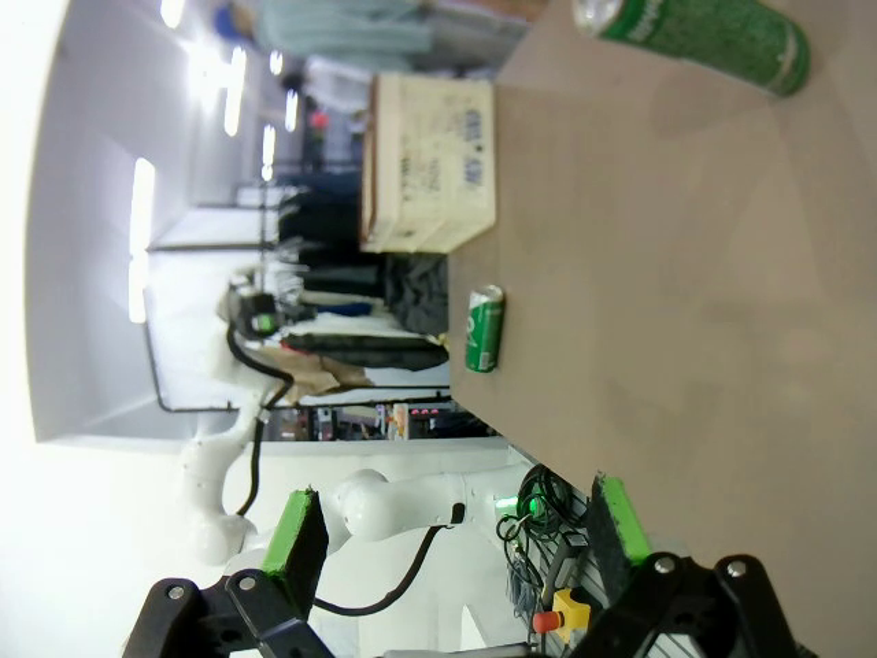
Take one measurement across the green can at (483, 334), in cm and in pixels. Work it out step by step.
Actual span ~ 14.4 cm
Endpoints: (480, 372), (488, 285)
Apparent span = sqrt((488 - 480)**2 + (372 - 285)**2) = 87 px
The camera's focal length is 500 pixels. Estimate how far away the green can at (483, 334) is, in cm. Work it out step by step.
Distance = focal length * actual span / apparent span = 500 * 14.4 / 87 = 82.8 cm
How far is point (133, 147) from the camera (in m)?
2.362
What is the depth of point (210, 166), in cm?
307.6
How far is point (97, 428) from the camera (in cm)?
193.9
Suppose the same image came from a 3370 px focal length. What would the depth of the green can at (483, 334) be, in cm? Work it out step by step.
Distance = focal length * actual span / apparent span = 3370 * 14.4 / 87 = 557.8 cm
